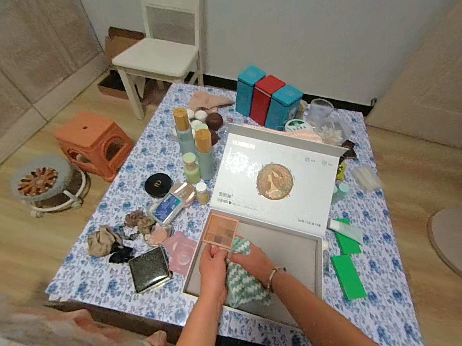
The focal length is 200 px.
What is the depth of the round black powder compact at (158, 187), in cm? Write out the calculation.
Edge pixels: (144, 185), (171, 185)
Physical size ≈ 7.8 cm
Apparent size = 171 − 144 = 27 px
Distance = focal length × physical size / apparent size = 200 × 7.8 / 27 = 57.8 cm
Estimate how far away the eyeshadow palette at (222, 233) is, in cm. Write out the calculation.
Edge pixels: (205, 226), (235, 235)
Physical size ≈ 7.8 cm
Apparent size = √((235 − 205)² + (235 − 226)²) = 31 px
Distance = focal length × physical size / apparent size = 200 × 7.8 / 31 = 50.3 cm
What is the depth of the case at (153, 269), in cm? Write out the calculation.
Edge pixels: (132, 277), (168, 262)
Physical size ≈ 8.7 cm
Apparent size = √((168 − 132)² + (277 − 262)²) = 39 px
Distance = focal length × physical size / apparent size = 200 × 8.7 / 39 = 44.6 cm
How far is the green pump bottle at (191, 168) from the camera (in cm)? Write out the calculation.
Edge pixels: (187, 152), (195, 184)
Physical size ≈ 8.8 cm
Apparent size = √((195 − 187)² + (184 − 152)²) = 33 px
Distance = focal length × physical size / apparent size = 200 × 8.8 / 33 = 53.3 cm
